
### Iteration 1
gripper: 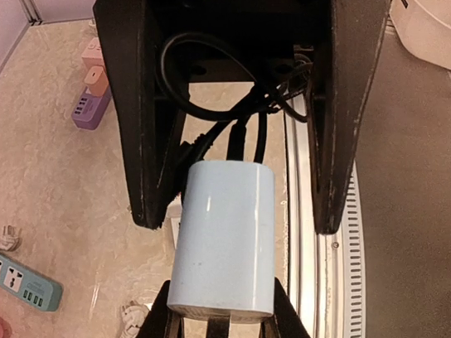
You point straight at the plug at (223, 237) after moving 0.1 cm to the right and 3.4 cm up.

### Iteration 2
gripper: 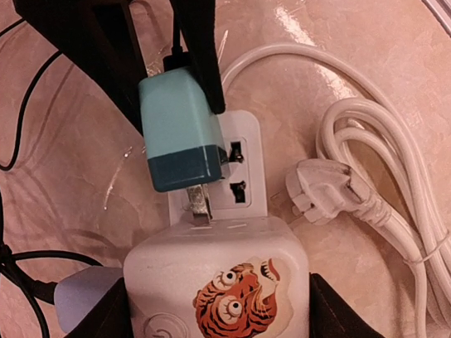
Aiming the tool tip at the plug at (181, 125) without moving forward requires 1.3 cm to the left and 4.8 cm up.
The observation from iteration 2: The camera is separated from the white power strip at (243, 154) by 14.0 cm.

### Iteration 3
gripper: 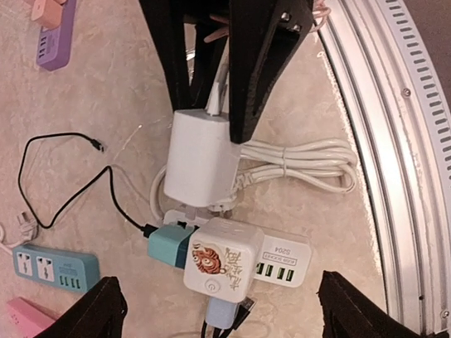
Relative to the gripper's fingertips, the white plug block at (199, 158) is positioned 0.9 cm to the left, 2.4 cm up and 5.4 cm forward.

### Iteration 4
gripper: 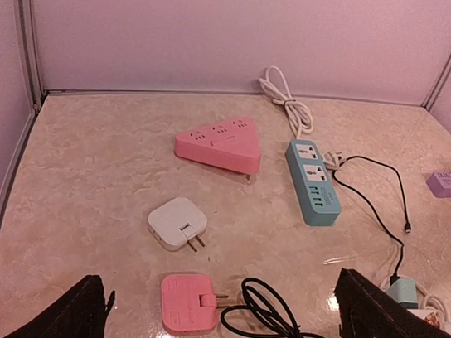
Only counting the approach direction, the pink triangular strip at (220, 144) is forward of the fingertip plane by 32.9 cm.
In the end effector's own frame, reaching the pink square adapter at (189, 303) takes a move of 2.9 cm to the left, 17.8 cm down and 11.1 cm forward.
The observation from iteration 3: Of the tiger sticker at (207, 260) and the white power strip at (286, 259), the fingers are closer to the tiger sticker.
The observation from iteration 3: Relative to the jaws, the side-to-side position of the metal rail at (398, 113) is 20.5 cm to the right.
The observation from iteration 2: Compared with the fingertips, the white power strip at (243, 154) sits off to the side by 1.2 cm to the right.
